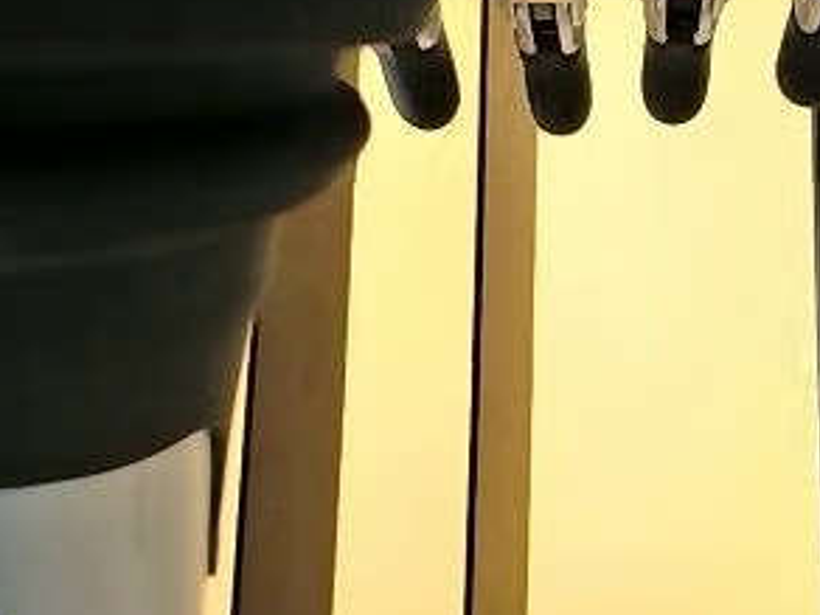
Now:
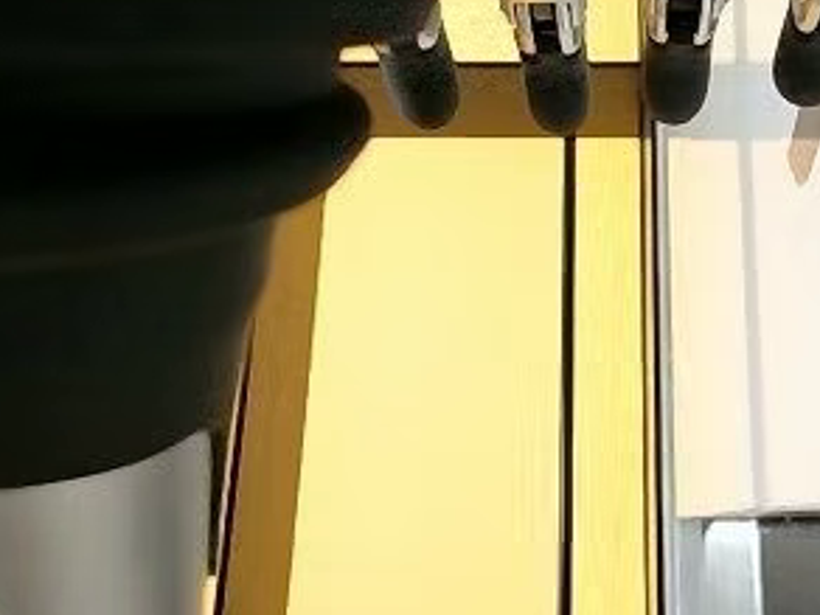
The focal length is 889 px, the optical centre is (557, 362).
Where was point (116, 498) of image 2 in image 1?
on the gripper
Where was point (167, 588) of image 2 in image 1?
on the gripper
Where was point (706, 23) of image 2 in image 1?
on the gripper
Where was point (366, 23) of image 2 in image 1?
on the gripper
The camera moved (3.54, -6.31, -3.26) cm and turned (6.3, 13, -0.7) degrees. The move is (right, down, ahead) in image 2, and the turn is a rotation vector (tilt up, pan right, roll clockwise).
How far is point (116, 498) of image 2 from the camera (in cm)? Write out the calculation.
Match in image 1: it moves with the camera, so can't triangulate
Estimated depth ≈ 6.5 cm
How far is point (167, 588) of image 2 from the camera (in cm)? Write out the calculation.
Match in image 1: it moves with the camera, so can't triangulate
Estimated depth ≈ 7.6 cm
